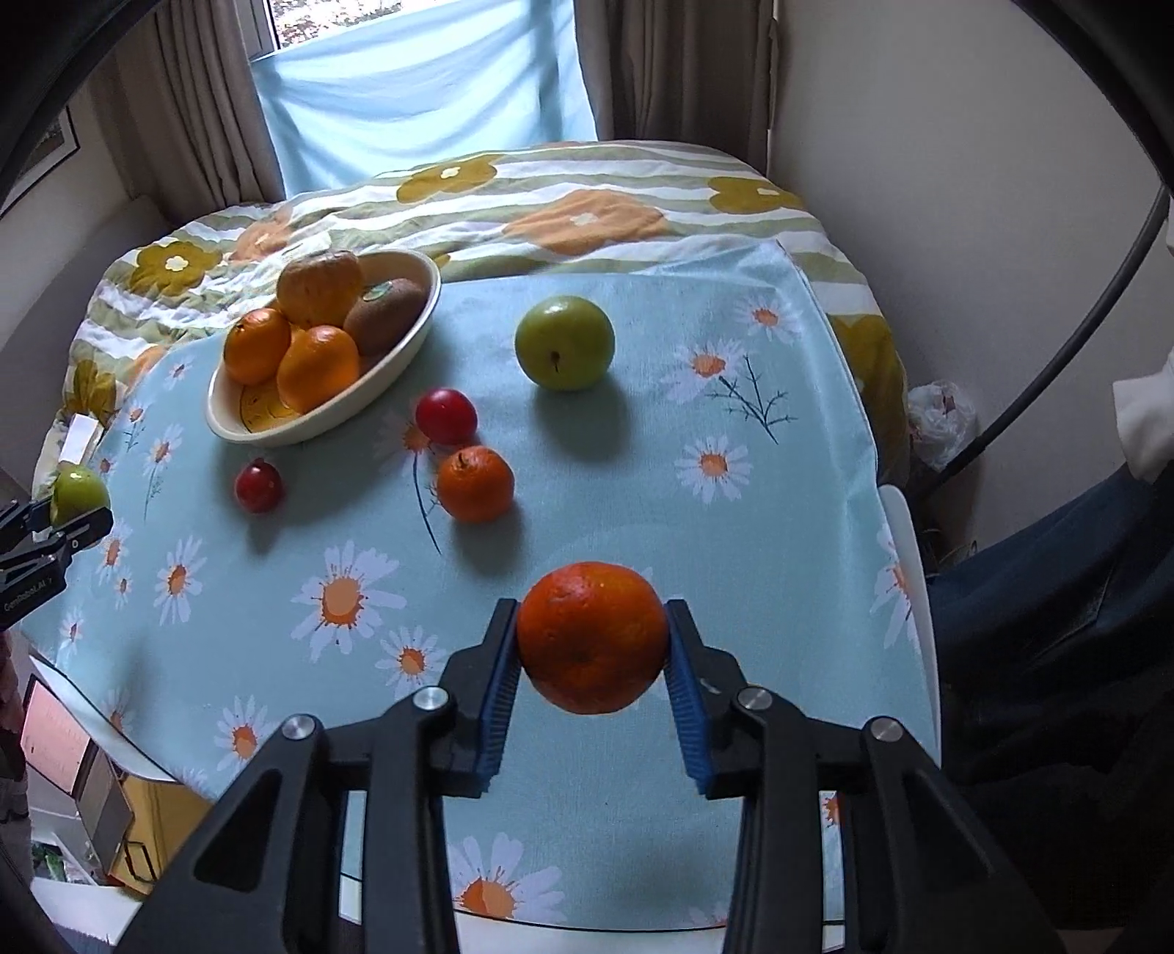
Would you say the small green apple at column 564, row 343 is narrower than 2 cm?
Answer:
no
Which is true of the daisy-print cloth at column 719, row 465 compared with the orange at column 593, row 624: it is farther from the camera, or it is closer to the camera?
Answer:
farther
From the camera's point of view, does the small green apple need to move closer or farther to get to the orange at column 593, row 624?
Answer:
closer
The orange at column 593, row 624 is the goal: which vertical direction on screen gets the small green apple there?
Answer:
down
To place the orange at column 593, row 624 at the daisy-print cloth at column 719, row 465, would a person move it down or up in the picture?
Answer:
up
